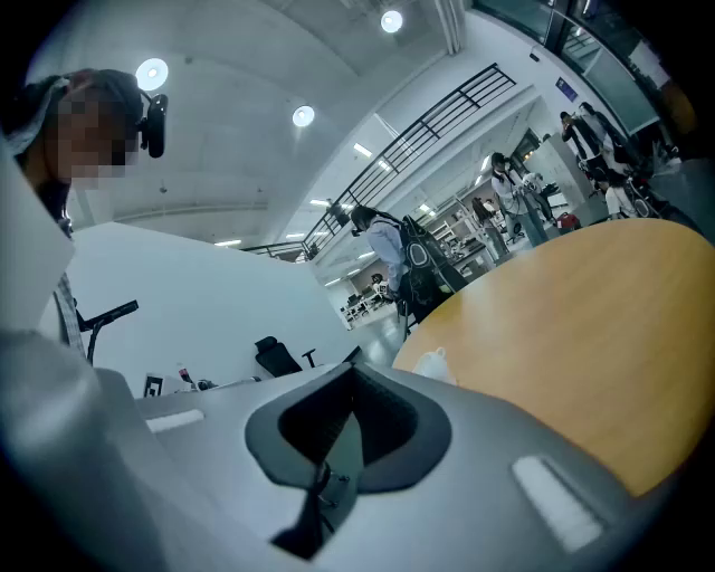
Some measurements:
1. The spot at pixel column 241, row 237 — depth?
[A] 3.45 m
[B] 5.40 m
B
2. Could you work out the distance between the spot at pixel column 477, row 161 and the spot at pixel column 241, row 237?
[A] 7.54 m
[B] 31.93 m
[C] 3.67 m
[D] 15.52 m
A
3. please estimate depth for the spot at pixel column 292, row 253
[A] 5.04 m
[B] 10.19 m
A
